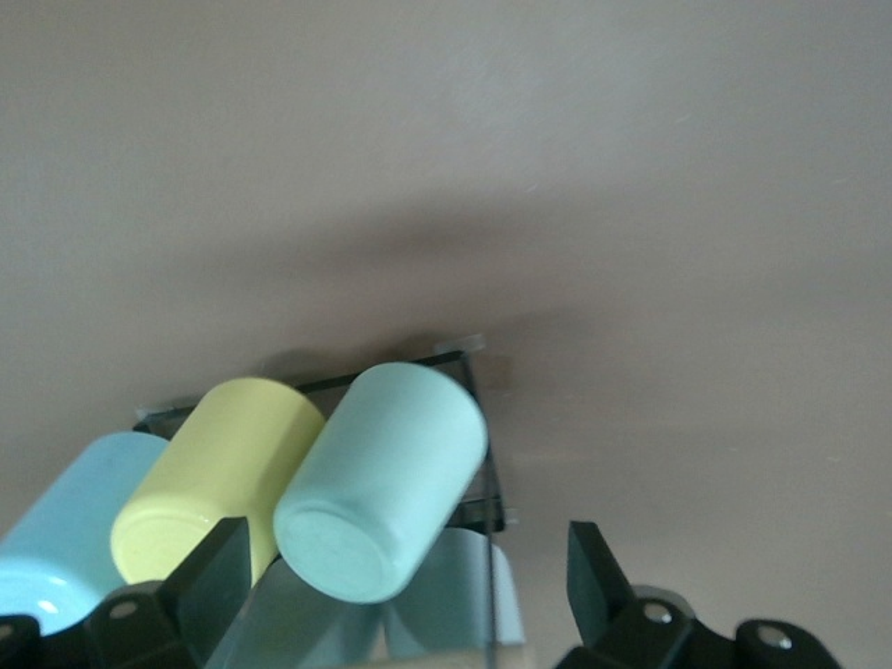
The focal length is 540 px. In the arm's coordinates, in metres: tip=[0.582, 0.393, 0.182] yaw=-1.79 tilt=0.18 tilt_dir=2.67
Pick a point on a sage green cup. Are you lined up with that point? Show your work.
Sage green cup: at (383, 482)
Where the gripper would land: (428, 438)
Error right in the picture ≈ -0.016 m
Error up in the picture ≈ -0.007 m
Picture right, in the arm's axes = (cos(yaw), sin(yaw)) = (cos(-1.79), sin(-1.79)) = (-0.217, -0.976)
Picture up, in the arm's axes = (-sin(yaw), cos(yaw)) = (0.976, -0.217)
Move = error right × picture right + error up × picture up = -0.016 × (-0.217, -0.976) + (-0.007) × (0.976, -0.217) = (-0.003, 0.017) m
New position = tip + move = (0.582, 0.393) + (-0.003, 0.017) = (0.579, 0.410) m
Length of the move = √((-0.003)² + 0.017²) = 0.017 m
Lined up (within 0.02 m)? 0.017 < 0.02, so yes
